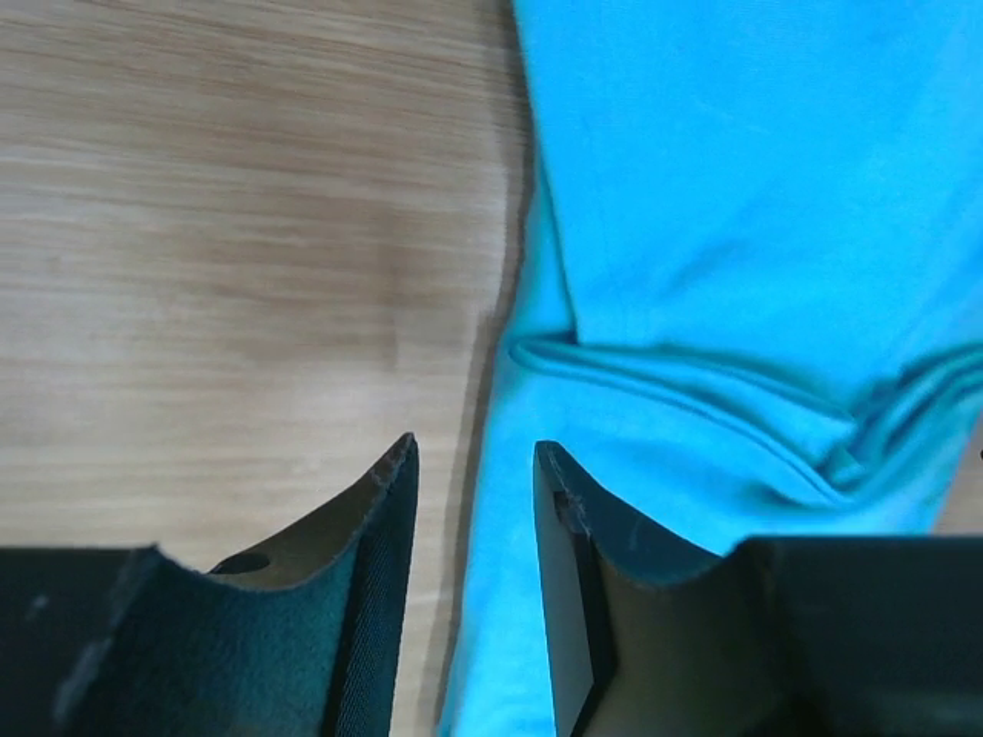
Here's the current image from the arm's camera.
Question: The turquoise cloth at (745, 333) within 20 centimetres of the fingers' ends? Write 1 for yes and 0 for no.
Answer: 1

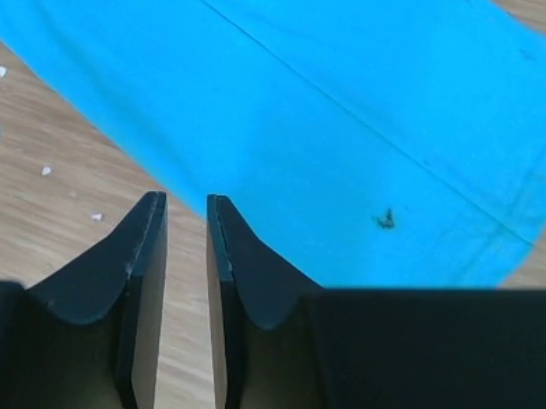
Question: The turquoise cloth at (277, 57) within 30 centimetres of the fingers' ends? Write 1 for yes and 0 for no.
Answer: 1

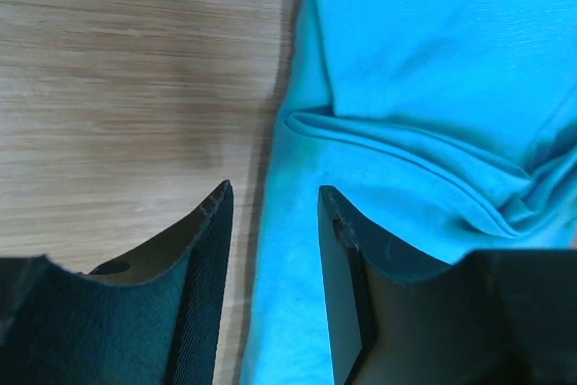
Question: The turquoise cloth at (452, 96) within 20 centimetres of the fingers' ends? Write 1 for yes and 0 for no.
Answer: 1

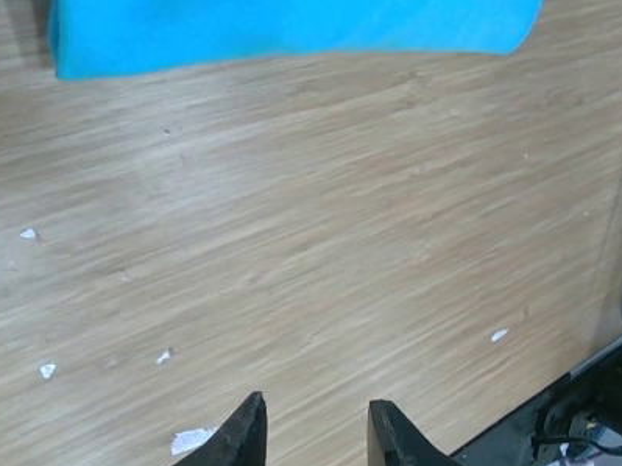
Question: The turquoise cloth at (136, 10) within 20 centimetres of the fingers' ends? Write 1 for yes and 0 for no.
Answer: 1

